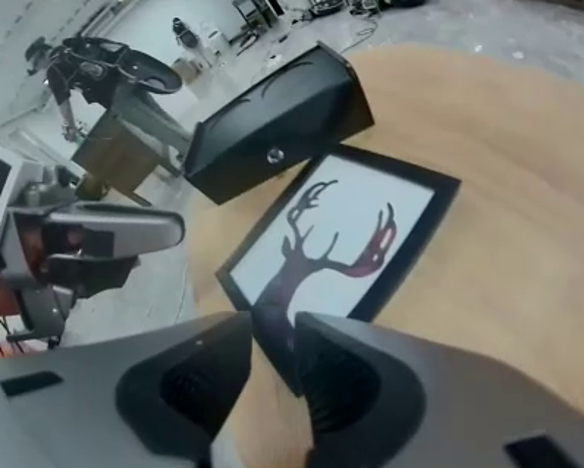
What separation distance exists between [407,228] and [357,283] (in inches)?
2.21

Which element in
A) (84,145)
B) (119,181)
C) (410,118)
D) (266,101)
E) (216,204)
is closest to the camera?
(410,118)

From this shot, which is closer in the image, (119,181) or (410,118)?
(410,118)

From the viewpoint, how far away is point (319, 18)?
1.953m

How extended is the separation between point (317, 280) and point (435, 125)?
19.2 centimetres

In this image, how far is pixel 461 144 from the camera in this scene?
0.167 metres

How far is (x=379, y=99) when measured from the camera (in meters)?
0.244

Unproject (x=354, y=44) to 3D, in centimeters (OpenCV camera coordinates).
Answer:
(48.7, -134.7, 123.4)

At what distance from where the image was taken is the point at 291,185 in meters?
0.247

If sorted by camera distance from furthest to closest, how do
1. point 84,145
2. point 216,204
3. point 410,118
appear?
1. point 84,145
2. point 216,204
3. point 410,118

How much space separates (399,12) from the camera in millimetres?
1169

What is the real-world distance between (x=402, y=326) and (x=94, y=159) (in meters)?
1.902

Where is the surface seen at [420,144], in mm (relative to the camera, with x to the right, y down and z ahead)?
(127, -83, 190)

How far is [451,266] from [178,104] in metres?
3.550

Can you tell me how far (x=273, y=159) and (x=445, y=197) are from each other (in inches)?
7.29

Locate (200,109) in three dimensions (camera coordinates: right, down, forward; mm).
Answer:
(-1123, -1522, 2297)

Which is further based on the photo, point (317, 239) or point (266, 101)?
point (266, 101)

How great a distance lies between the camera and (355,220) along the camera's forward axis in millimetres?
185

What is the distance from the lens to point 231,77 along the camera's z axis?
2.338 m

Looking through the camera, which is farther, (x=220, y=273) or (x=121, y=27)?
(x=121, y=27)

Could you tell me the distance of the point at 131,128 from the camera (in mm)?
1230

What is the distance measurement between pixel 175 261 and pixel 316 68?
3.903 feet

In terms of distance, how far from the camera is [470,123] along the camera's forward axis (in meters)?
0.168
